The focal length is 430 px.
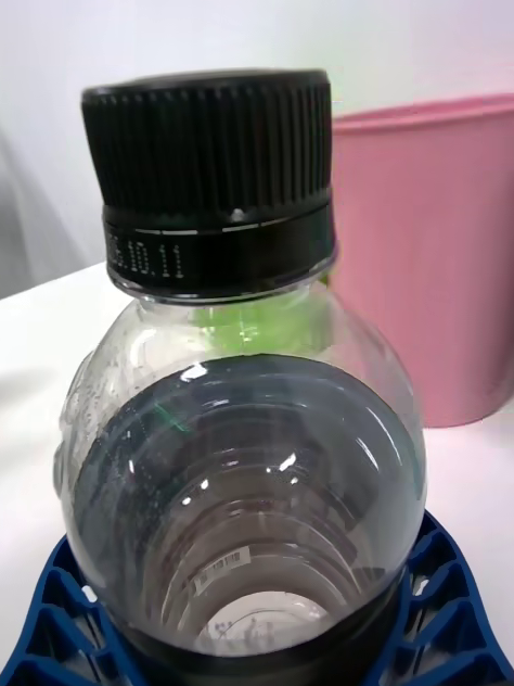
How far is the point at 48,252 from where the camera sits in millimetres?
1230

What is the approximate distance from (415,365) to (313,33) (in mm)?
339

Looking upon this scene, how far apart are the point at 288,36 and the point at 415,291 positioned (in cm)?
32.2

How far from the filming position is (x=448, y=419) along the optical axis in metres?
0.34

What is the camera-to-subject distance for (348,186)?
0.28 meters

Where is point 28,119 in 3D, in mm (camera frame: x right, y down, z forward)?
(-511, -499, 943)

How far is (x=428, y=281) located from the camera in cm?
28.6

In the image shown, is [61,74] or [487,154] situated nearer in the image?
[487,154]

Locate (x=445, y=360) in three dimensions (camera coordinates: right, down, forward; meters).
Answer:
(0.139, 0.013, 0.315)

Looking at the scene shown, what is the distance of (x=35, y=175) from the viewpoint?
1.05 meters

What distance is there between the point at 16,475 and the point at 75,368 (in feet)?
0.60

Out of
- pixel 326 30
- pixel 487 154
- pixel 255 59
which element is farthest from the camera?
pixel 255 59

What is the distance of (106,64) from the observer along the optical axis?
2.172 ft

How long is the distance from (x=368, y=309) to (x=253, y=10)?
1.196 ft

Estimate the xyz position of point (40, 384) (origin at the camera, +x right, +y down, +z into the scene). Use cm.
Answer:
(-25.6, 5.0, 49.9)

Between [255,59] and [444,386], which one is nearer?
[444,386]

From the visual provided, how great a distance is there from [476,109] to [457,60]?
46 millimetres

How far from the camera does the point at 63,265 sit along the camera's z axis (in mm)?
1185

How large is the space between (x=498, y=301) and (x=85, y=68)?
2.457 ft

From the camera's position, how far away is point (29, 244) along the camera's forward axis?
131.7 centimetres

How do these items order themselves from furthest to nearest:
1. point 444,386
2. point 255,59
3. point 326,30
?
point 255,59 > point 326,30 > point 444,386

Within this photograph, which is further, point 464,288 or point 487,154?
point 464,288

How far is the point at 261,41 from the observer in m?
0.46
